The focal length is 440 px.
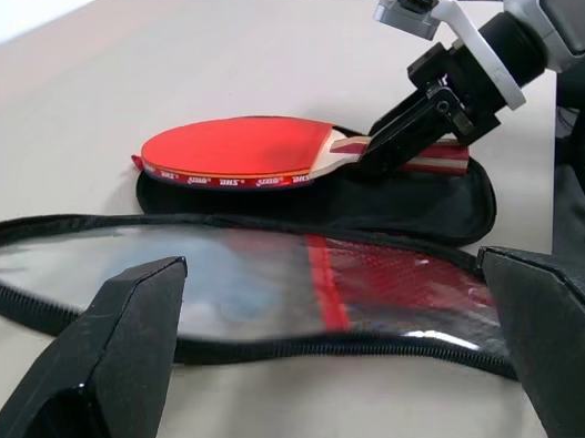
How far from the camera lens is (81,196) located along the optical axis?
347mm

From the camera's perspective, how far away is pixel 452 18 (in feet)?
0.814

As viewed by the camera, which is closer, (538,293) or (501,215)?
(538,293)

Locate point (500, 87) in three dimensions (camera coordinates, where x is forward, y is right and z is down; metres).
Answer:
(0.250, 0.120, -0.077)

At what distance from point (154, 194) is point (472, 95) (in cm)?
22.9

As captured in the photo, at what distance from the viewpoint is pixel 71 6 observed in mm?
792

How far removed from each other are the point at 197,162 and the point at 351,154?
11.0 cm

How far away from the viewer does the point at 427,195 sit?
0.307 m

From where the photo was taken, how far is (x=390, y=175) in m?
0.318

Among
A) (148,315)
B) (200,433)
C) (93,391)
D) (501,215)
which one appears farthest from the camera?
(501,215)

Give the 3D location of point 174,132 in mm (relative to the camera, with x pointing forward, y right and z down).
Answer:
(359, -98, -72)

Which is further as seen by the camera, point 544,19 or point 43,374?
point 544,19

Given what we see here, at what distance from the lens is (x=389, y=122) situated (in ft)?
1.021

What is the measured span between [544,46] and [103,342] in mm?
272

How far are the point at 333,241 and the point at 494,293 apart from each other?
0.550 feet

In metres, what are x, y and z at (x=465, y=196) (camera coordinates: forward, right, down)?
(0.305, 0.121, -0.016)

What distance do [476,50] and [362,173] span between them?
10.9cm

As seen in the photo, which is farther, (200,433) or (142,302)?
(200,433)

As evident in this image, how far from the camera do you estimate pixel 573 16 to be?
0.228 meters

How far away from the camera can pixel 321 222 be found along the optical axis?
11.51 inches

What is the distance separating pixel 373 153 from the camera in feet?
0.989

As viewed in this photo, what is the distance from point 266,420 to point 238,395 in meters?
0.020

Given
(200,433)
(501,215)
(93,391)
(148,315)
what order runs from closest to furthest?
(93,391)
(148,315)
(200,433)
(501,215)
